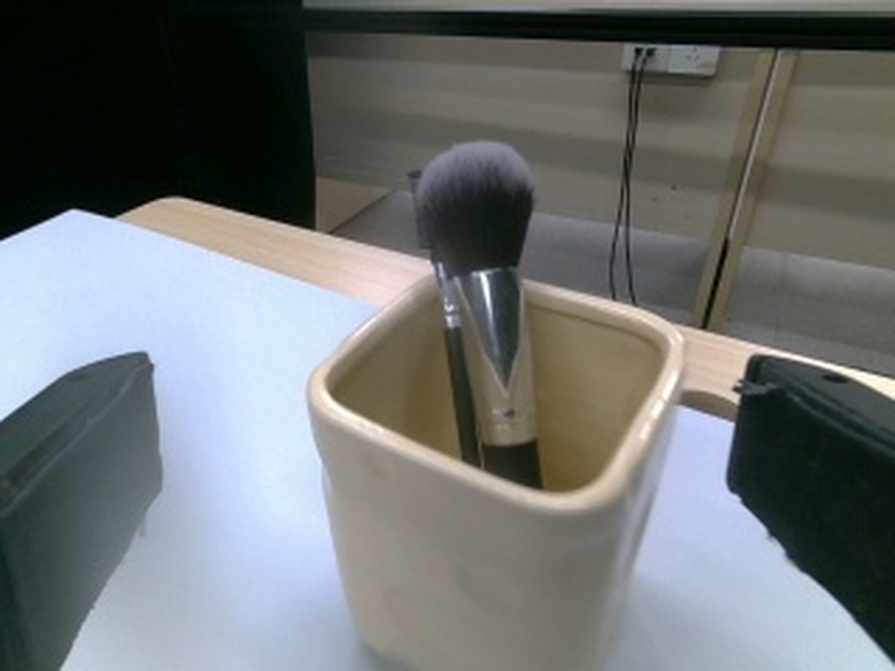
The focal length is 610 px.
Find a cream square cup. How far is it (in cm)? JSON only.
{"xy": [485, 563], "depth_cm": 13.8}
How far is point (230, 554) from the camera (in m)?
0.241
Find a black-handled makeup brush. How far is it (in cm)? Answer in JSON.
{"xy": [476, 180], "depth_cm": 16.6}
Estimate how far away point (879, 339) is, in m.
1.327
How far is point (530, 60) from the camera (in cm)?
129.9
